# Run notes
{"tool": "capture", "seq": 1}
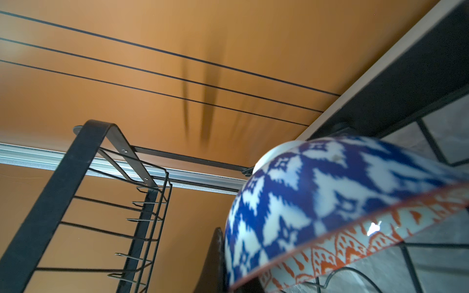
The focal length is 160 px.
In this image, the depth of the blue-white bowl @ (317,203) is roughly 49 millimetres.
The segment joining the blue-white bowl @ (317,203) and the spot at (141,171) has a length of 234 millimetres.
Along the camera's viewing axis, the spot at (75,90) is 273 millimetres out.
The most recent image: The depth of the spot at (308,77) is 216 millimetres.
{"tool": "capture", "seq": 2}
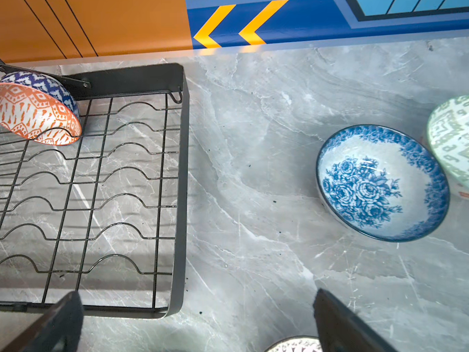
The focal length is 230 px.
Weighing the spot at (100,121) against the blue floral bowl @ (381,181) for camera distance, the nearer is the blue floral bowl @ (381,181).
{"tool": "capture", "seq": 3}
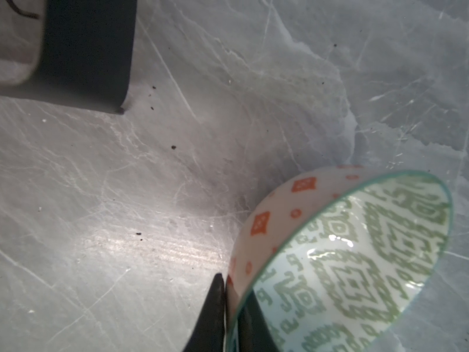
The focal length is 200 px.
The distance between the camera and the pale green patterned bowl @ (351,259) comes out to 130 millimetres.
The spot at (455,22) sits 140 millimetres from the camera.
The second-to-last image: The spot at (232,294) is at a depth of 267 millimetres.
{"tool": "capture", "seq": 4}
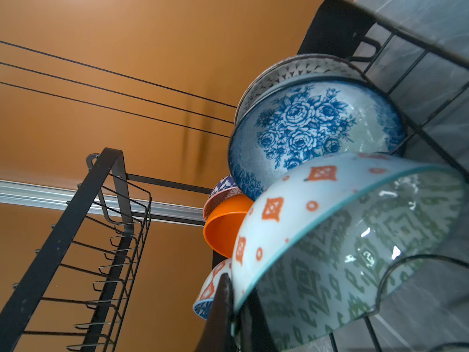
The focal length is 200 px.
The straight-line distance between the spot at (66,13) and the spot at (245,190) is 334 millimetres.
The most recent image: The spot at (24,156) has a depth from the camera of 473 millimetres.
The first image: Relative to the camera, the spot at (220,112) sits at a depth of 287 millimetres.
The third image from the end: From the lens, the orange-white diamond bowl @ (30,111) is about 292 millimetres away.
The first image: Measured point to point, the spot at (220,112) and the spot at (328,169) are 244 millimetres apart.
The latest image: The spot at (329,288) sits 129 millimetres from the camera.
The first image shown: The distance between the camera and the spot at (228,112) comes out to 285 millimetres.
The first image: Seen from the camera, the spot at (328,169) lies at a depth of 55 millimetres.
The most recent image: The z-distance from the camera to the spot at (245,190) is 171 millimetres.
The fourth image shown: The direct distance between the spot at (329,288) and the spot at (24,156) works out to 668 millimetres.
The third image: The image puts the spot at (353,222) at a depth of 126 millimetres.
